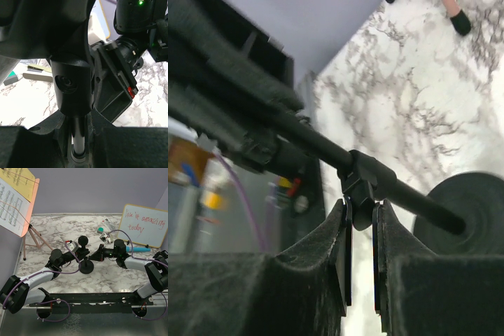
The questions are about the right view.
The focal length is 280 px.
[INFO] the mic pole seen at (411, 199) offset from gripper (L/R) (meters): right 0.03
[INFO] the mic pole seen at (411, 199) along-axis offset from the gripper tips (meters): 0.02
